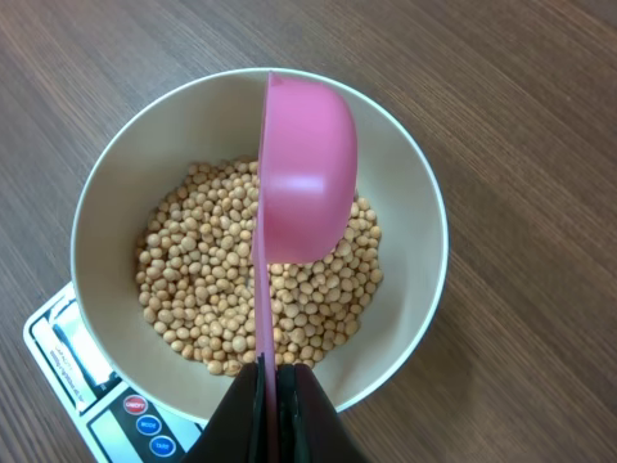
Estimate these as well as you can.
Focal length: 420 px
If I'm looking through this camera, how far away is the spot at pixel (48,26)?
=> 346 millimetres.
What distance is the spot at pixel (437,225) from the camera at?
=> 187 millimetres.
camera to the spot at pixel (495,400) distance pls
=> 260 millimetres.
Which of the spot at pixel (17,430) or the spot at pixel (14,161) is the shorter distance from the camera?
=> The spot at pixel (17,430).
What depth does the camera see the spot at pixel (564,91) at?
=> 329 millimetres.
How much distance separates the camera from the spot at pixel (369,28)?
=> 346 millimetres.
